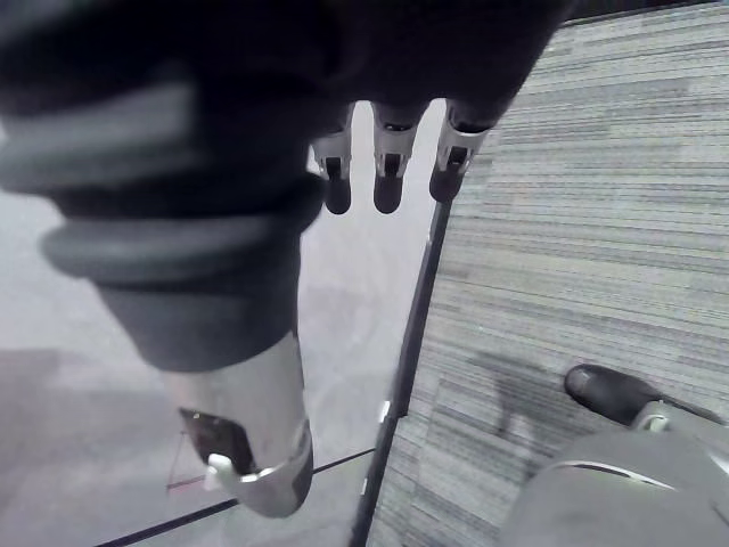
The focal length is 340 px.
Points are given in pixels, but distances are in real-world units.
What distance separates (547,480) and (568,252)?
0.538m

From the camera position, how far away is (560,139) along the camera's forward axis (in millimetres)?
668

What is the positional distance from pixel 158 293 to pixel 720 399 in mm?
715

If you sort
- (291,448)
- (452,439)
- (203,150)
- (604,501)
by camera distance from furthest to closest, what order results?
(452,439)
(604,501)
(291,448)
(203,150)

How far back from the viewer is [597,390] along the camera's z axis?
0.560 metres

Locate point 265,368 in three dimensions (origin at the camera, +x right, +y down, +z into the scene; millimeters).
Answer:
(-18, 17, 70)

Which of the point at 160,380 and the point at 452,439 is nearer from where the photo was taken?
the point at 160,380

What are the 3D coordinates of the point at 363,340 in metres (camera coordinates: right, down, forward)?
(0.017, 0.098, 0.614)

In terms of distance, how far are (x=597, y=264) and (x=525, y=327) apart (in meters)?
0.161

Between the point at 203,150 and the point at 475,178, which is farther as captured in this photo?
the point at 475,178

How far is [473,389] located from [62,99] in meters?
0.724

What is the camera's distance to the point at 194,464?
0.382m

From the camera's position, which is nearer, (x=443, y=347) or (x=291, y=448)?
(x=291, y=448)

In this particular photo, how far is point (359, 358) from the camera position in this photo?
2.009ft

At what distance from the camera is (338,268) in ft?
1.729

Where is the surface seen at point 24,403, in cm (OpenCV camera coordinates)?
(-25.2, 9.1, 25.7)

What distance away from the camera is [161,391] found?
0.342 meters

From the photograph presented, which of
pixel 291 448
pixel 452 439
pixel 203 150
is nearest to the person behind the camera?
pixel 203 150

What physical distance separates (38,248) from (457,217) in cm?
70.6

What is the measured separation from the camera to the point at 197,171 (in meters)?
0.043

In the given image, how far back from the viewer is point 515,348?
64.6cm

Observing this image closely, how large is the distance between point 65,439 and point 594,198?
0.805 m

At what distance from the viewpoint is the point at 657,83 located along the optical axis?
588mm
